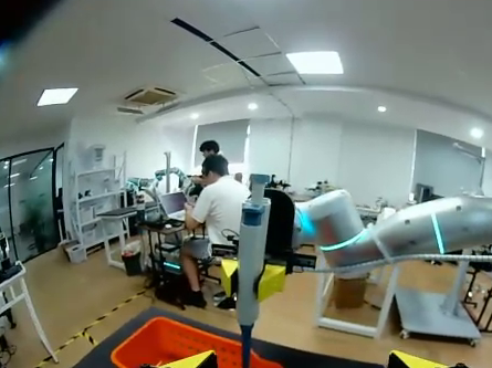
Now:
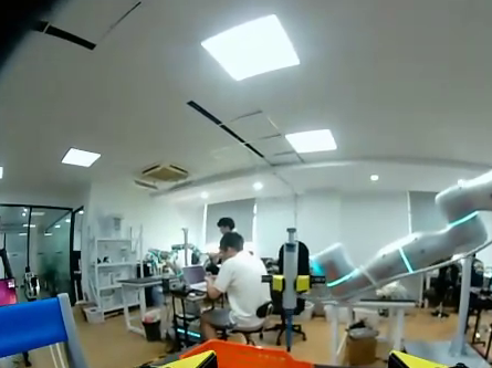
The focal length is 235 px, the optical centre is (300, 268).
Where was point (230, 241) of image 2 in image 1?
[212, 165]
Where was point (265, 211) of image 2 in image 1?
[259, 133]
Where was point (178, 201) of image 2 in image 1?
[166, 124]
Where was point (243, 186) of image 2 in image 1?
[237, 106]
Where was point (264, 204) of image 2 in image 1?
[259, 126]
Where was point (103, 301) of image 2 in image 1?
[85, 237]
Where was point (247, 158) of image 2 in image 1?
[241, 77]
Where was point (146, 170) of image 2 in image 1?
[129, 96]
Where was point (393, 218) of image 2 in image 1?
[397, 153]
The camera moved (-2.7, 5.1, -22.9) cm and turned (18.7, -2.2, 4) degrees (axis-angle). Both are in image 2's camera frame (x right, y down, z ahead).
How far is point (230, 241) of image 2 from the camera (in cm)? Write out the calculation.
Match in image 1: (212, 165)
Lens distortion: too large to triangulate
Depth ≈ 200.2 cm
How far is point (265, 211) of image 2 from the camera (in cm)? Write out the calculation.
Match in image 1: (259, 133)
Lens distortion: too large to triangulate
Depth ≈ 564.4 cm
